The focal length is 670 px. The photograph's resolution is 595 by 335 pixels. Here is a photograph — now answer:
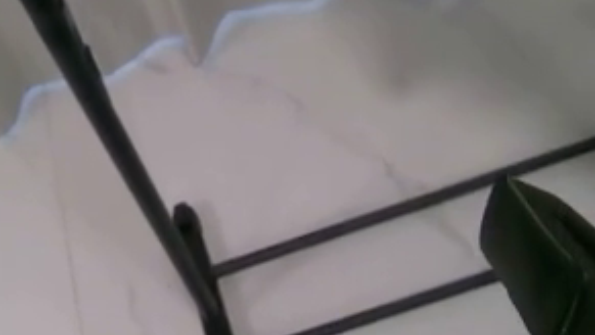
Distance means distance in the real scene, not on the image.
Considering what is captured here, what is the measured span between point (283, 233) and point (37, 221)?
41.3cm

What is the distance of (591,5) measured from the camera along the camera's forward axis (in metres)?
1.21

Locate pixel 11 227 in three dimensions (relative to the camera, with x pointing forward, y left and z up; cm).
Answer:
(105.6, 48.3, -10.1)

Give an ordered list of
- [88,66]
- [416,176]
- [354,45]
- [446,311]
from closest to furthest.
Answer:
[88,66]
[446,311]
[416,176]
[354,45]

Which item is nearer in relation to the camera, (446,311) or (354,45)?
(446,311)

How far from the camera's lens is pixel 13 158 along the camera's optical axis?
1147 mm

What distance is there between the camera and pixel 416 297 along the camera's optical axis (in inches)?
35.87

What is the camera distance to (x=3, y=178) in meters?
1.12

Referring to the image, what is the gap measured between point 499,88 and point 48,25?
819mm

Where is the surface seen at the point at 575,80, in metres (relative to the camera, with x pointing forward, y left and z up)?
(1.120, -0.415, 0.130)

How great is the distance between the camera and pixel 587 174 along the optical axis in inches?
39.85

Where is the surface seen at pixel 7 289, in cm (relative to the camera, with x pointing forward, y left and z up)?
(98.4, 46.0, -19.2)

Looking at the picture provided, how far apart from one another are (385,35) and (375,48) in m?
0.03

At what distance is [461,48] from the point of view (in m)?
1.19

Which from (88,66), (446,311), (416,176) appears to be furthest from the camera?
(416,176)

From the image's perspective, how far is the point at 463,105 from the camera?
3.654 ft

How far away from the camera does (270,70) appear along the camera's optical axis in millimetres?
1208

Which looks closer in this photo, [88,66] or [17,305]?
[88,66]

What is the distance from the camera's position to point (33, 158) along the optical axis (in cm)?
114.4

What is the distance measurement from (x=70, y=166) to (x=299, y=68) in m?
0.44

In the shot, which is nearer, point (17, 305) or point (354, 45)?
point (17, 305)

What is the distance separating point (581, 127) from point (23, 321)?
0.88 metres
